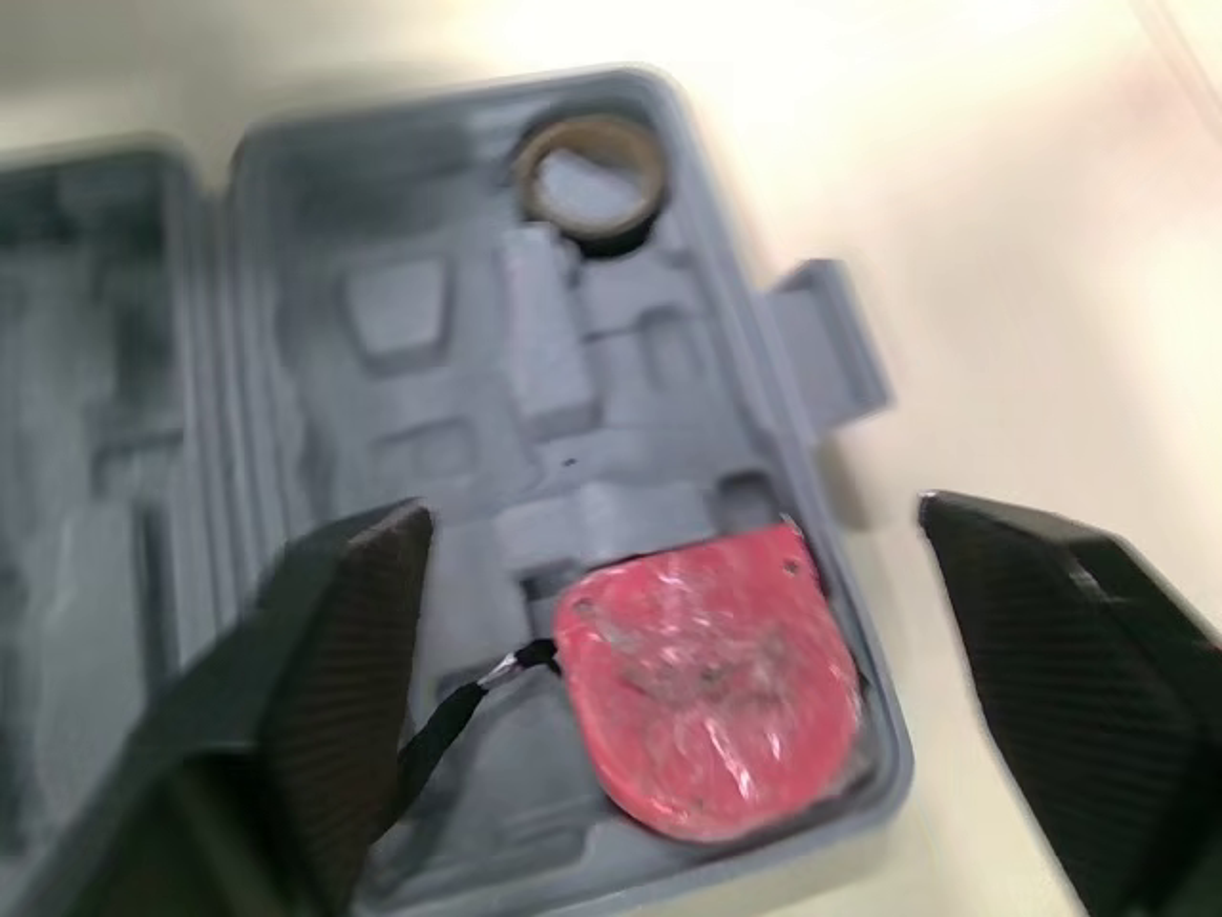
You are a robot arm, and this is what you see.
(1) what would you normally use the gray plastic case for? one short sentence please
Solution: it's for storing and carrying tools.
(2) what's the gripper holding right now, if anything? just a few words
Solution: nothing, it looks empty
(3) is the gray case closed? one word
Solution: no
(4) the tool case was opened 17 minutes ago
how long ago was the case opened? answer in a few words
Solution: 17 minutes ago
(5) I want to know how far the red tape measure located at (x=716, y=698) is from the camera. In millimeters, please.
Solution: Approximately 150 millimeters.
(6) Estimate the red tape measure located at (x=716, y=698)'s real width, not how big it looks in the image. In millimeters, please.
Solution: Approximately 57 millimeters.
